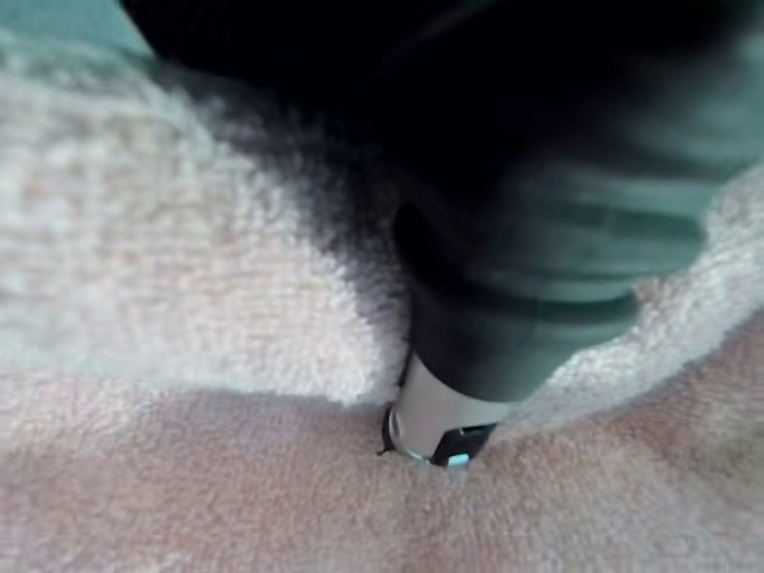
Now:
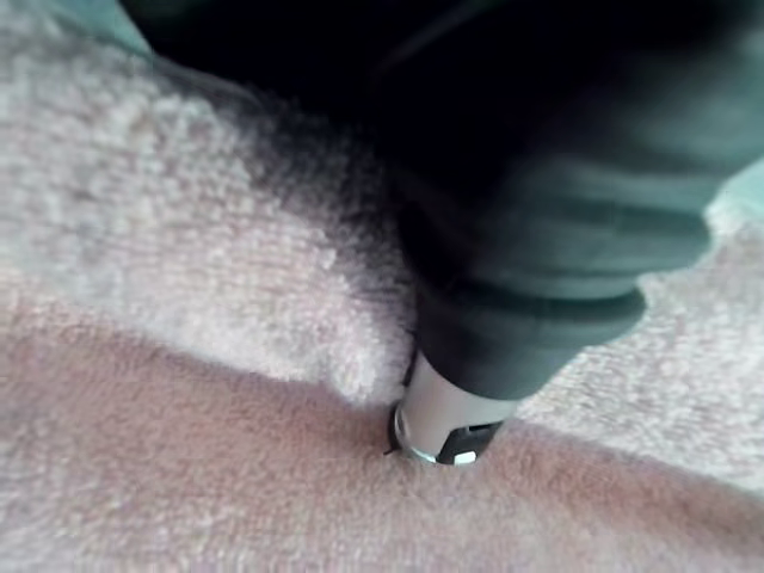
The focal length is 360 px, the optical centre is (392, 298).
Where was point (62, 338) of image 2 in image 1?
out of view
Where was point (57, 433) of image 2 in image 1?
out of view
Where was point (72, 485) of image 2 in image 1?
out of view
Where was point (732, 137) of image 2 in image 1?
on the gripper
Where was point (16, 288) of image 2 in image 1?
out of view
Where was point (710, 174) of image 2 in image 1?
on the gripper
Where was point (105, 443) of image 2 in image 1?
out of view
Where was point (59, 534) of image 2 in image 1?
out of view
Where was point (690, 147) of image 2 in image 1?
on the gripper
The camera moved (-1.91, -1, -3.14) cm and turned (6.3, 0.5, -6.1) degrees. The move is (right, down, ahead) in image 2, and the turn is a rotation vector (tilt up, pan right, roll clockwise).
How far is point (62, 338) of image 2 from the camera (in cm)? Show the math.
In image 1: out of view, so can't triangulate
Depth ≈ 12.2 cm
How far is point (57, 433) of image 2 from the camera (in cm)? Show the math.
In image 1: out of view, so can't triangulate
Depth ≈ 11.2 cm
